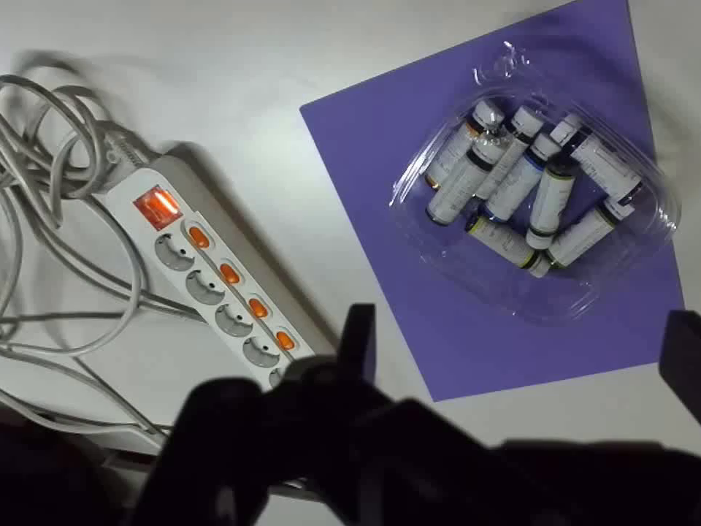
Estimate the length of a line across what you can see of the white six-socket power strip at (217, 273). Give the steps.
Physical size ≈ 8.4 cm
Edge pixels: (186, 299), (252, 245)
Size in the image = sqrt((252 - 186)^2 + (299 - 245)^2) = 85 px
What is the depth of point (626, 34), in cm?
38.3
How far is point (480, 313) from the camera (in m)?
0.517
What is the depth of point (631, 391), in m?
0.536
